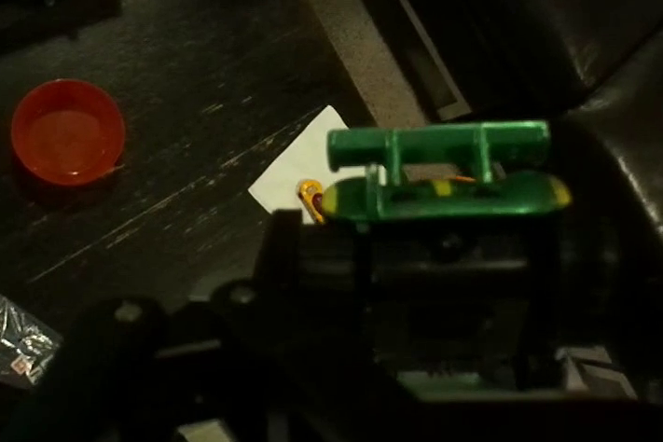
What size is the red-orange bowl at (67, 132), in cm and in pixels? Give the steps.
True size: about 12.7 cm
Edges: (68, 78), (68, 187)
Size in the image = 187 - 78 = 109 px
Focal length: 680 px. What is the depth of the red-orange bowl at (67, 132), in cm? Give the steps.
Distance = focal length * true size / size in the image = 680 * 12.7 / 109 = 79.2 cm
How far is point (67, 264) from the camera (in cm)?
80.2
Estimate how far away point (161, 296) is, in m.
0.84
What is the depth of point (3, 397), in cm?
76.0
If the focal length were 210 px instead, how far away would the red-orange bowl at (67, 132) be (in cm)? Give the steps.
Distance = focal length * true size / size in the image = 210 * 12.7 / 109 = 24.5 cm
